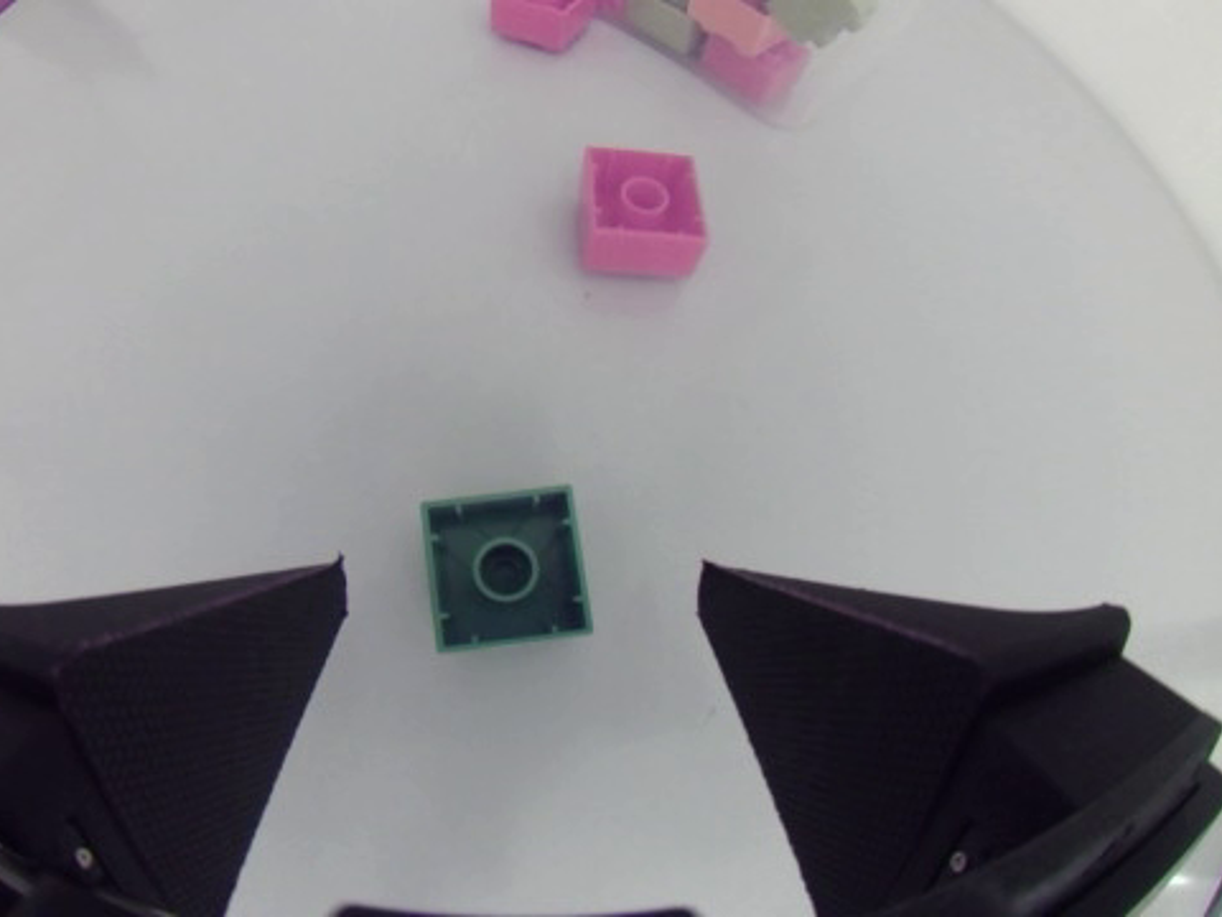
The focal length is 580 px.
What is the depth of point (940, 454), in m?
0.15
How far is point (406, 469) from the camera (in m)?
0.14
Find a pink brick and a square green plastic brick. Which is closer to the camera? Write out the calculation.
Pink brick: at (640, 187), depth ≈ 14.8 cm
Square green plastic brick: at (505, 536), depth ≈ 12.4 cm
Depths: 12.4 < 14.8
Answer: square green plastic brick
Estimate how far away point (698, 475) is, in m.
0.14
